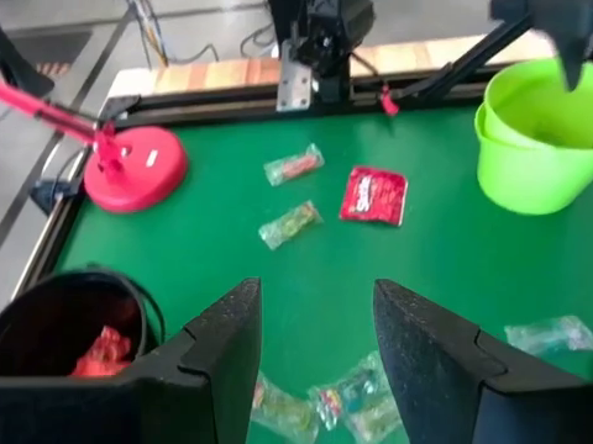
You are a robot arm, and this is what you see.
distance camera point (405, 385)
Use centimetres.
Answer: 8.5 centimetres.
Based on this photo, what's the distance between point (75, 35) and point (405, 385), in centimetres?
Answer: 330.8 centimetres.
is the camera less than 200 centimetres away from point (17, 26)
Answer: No.
